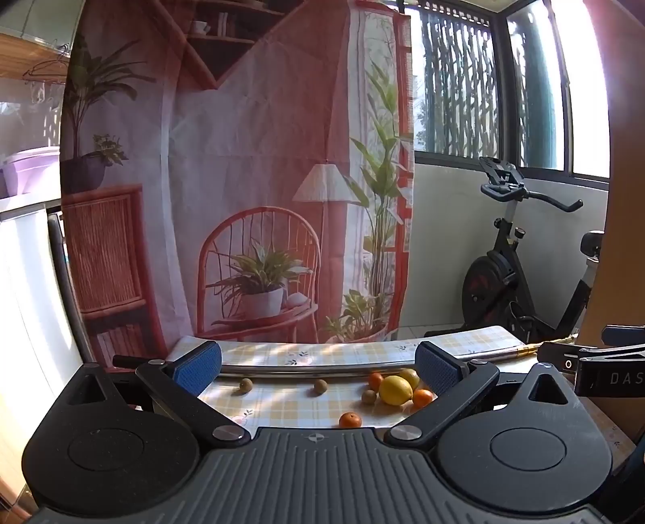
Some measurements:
The nearer to the camera, of the spot at (182, 134) and the spot at (460, 179), is the spot at (182, 134).
The spot at (171, 137) sits 61.7 cm from the camera.
As the crow flies, the spot at (460, 179) to the spot at (182, 134) is 149.6 cm.
The distance from the spot at (395, 31) to the spot at (171, 137) is 102.4 cm.
The spot at (395, 31) appears at a camera distance of 93.7 cm.
